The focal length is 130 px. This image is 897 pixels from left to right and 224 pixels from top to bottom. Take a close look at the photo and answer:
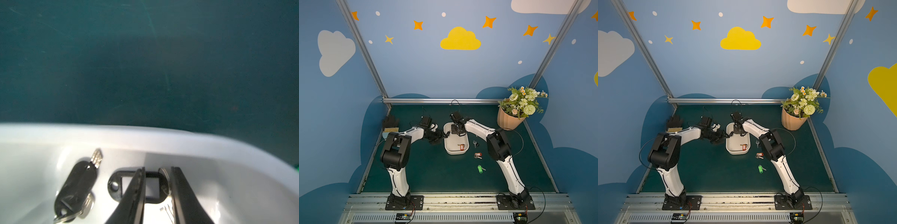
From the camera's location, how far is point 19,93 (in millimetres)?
121

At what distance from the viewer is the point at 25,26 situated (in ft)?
0.39

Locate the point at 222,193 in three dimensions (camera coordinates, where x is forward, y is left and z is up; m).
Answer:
(0.098, -0.058, -0.060)

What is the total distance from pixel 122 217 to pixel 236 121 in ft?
0.33

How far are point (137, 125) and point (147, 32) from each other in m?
0.07

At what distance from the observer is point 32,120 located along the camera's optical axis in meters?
0.12

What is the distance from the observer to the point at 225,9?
0.10 metres

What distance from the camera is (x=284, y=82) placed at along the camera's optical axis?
9.4 centimetres

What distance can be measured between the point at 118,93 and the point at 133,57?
0.106ft

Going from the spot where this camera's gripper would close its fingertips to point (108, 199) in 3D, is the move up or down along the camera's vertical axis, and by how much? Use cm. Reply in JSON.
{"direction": "down", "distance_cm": 1.9}

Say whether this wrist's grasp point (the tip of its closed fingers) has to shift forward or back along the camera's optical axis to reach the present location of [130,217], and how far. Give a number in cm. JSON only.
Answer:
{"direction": "back", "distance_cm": 3.1}

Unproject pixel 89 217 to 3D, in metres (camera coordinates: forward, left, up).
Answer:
(0.110, 0.050, -0.082)

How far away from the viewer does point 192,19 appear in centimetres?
10.2

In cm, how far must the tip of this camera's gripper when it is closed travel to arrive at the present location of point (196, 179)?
3.3

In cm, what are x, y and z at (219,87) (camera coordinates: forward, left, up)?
(10.0, -5.8, 1.9)

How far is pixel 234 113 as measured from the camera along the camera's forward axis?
0.10 m

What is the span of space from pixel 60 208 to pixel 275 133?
174 mm

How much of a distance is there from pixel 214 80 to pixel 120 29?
0.293 feet

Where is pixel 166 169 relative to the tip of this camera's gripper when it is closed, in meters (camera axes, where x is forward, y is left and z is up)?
(0.003, -0.009, 0.007)

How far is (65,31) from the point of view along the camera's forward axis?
11.5 centimetres

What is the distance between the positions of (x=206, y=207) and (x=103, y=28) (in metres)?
0.16

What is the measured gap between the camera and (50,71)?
117 millimetres
